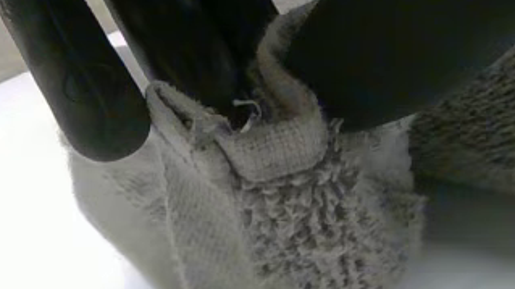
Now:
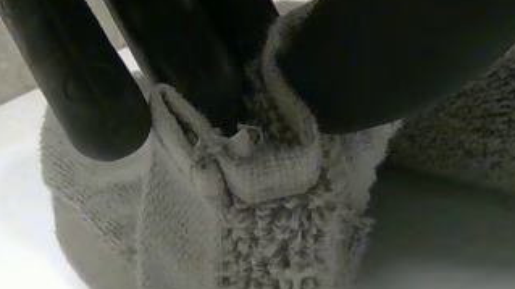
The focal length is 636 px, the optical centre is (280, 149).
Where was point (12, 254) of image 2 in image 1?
[28, 220]
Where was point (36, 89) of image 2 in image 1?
hidden
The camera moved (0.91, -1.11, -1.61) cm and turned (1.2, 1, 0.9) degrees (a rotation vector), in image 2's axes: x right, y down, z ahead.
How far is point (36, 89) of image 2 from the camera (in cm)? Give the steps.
Same point in image 1: hidden, so can't triangulate
Depth by eye ~ 64.5 cm
